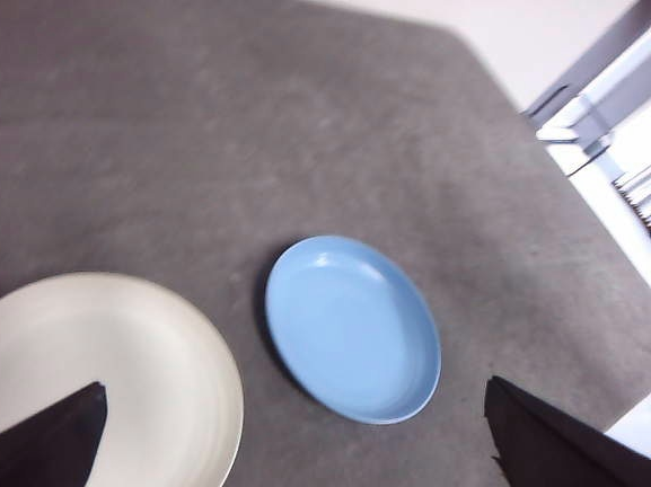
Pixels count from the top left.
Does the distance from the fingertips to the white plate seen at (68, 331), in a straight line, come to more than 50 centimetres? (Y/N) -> N.
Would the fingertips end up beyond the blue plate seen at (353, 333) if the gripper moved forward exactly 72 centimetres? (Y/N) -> Y.
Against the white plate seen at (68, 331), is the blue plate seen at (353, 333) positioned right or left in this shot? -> right
